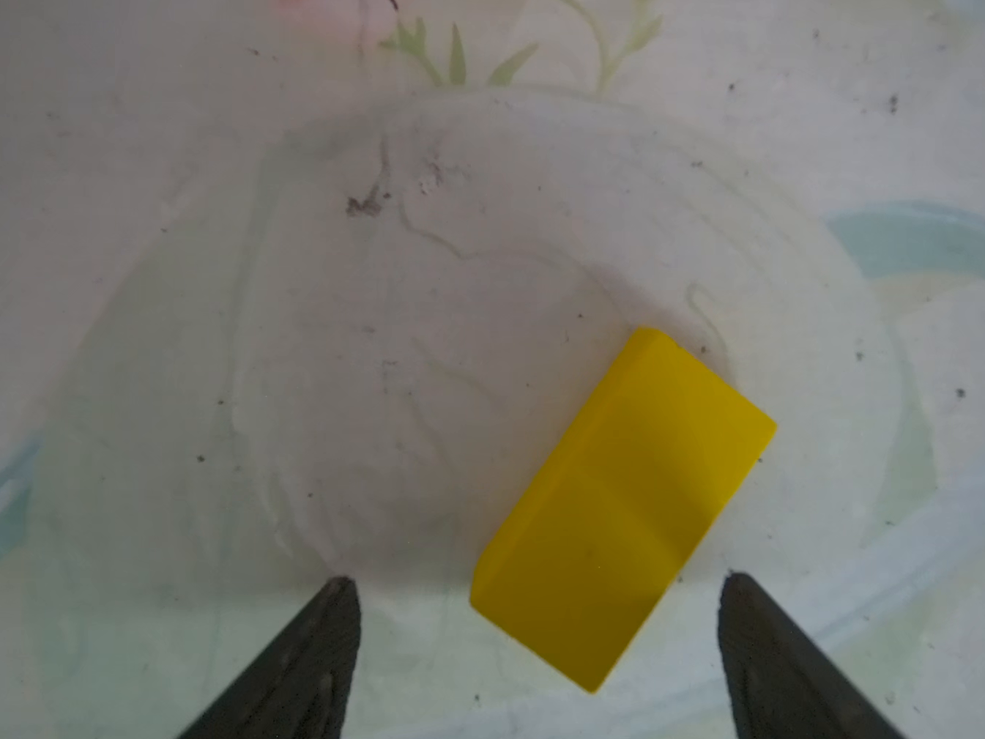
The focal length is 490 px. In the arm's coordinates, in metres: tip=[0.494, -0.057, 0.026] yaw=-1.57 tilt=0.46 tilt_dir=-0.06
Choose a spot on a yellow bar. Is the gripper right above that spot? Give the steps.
Yellow bar: pixel (625, 504)
Spot straight below the gripper: (538, 612)
Gap right in the picture ≈ 0.016 m
Gap up in the picture ≈ 0.019 m
Picture right, in the arm's axes = (cos(yaw), sin(yaw)) = (cos(-1.57), sin(-1.57)) = (0.001, -1.000)
Picture up, in the arm's axes = (-sin(yaw), cos(yaw)) = (1.000, 0.001)
Move = gap right × picture right + gap up × picture up = 0.016 × (0.001, -1.000) + 0.019 × (1.000, 0.001) = (0.019, -0.016) m
Target = tip + move = (0.494, -0.057) + (0.019, -0.016) = (0.513, -0.073) m
Distance to move = √(0.019² + (-0.016)²) = 0.025 m
Lined up (within 0.02 m)? 0.025 ≥ 0.02, so no
